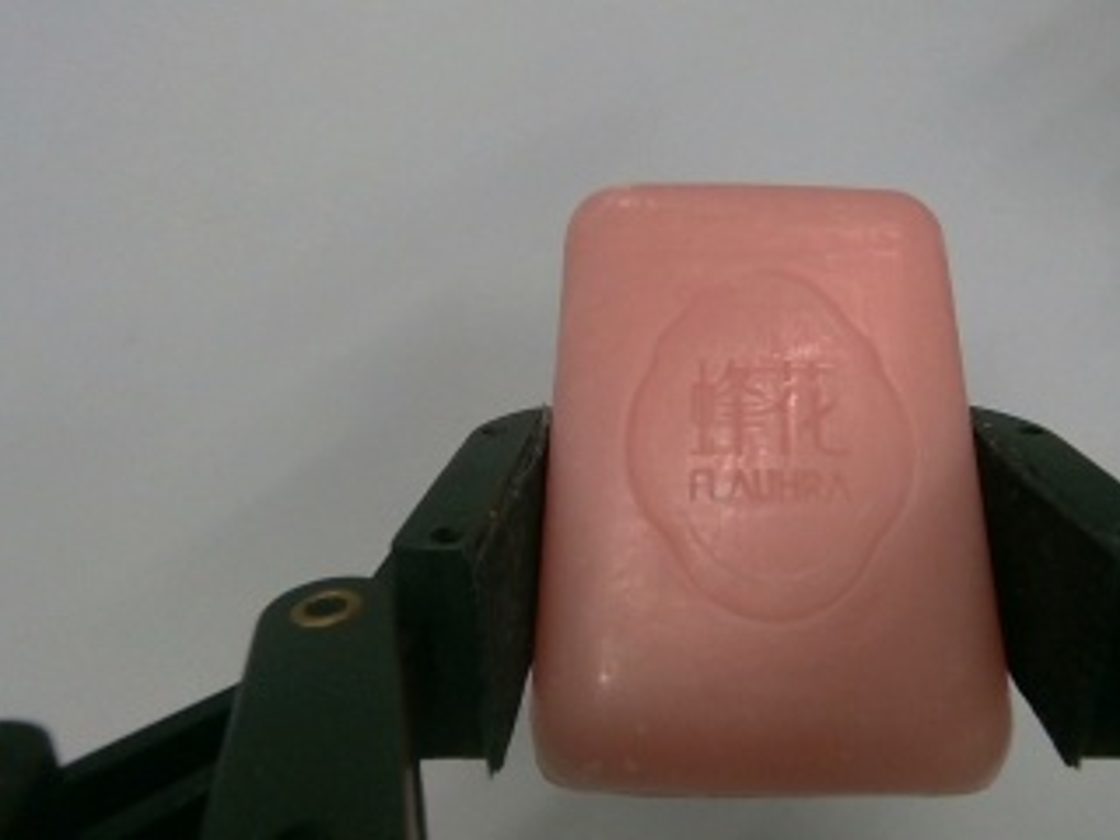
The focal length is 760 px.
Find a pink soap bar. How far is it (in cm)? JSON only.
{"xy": [771, 638], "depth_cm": 7.6}
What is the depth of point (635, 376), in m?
0.084
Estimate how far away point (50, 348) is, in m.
0.174
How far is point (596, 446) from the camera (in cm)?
8.2
